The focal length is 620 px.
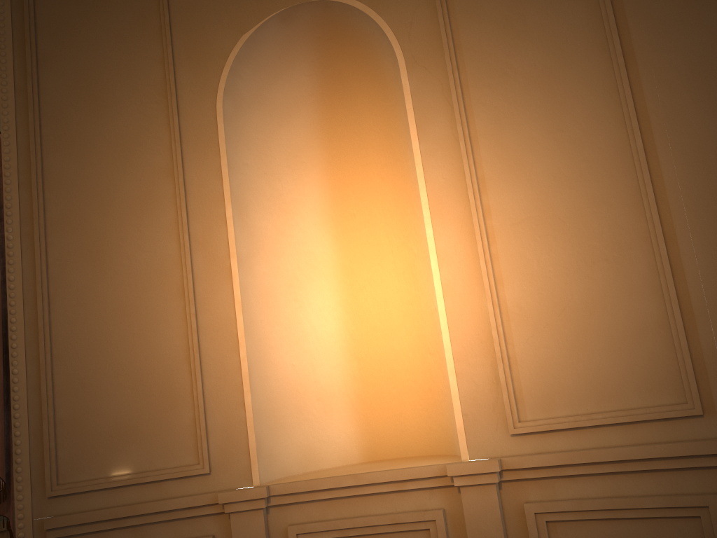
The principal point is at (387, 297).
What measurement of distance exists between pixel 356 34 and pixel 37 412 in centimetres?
235

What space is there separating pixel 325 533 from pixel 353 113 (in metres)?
2.14

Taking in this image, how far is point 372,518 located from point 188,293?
1.31 meters

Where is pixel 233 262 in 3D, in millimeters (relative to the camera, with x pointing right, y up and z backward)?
(-720, 165, -2908)

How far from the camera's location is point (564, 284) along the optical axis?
8.01 feet

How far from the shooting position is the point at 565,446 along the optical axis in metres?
2.39

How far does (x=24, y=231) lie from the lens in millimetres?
2892

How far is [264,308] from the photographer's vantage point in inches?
120

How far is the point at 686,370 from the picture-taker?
2169 millimetres

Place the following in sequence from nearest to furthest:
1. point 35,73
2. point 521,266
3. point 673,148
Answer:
1. point 673,148
2. point 521,266
3. point 35,73

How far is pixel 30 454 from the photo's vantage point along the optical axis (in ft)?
8.92

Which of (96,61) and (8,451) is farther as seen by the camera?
(96,61)

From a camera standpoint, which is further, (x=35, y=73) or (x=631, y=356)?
(x=35, y=73)

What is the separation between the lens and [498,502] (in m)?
2.44

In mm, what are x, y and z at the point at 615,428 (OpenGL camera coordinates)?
(848, -485, -2303)

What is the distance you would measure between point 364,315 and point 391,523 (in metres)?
1.08

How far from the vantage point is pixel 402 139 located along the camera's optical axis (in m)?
3.11

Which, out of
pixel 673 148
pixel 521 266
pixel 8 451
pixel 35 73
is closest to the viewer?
pixel 673 148

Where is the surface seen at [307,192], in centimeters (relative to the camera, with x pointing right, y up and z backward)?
(-43, 57, -334)

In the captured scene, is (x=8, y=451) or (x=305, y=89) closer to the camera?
(x=8, y=451)

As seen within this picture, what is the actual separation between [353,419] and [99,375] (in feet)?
3.98

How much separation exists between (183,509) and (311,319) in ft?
3.52

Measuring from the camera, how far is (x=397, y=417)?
10.2 feet
